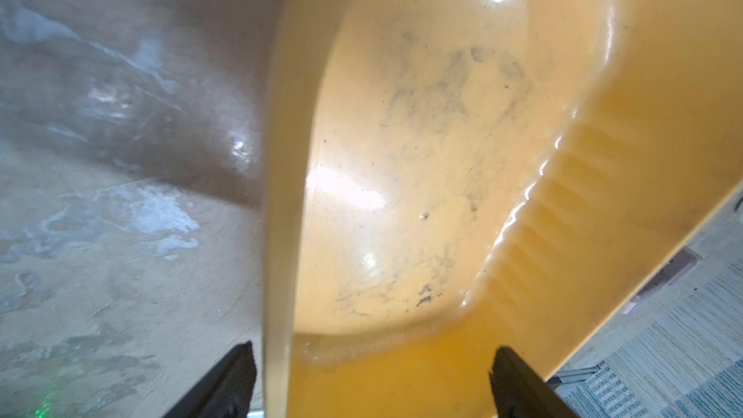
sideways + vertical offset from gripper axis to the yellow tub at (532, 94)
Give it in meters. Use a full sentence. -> In the tool frame, pointing the fingers straight at the yellow tub at (532, 94) calls for a shift of 0.067 m right and 0.064 m up.
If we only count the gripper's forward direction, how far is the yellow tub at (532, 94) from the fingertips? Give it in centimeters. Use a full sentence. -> The approach-axis offset between the TCP and the yellow tub at (532, 94) is 7.5 cm.
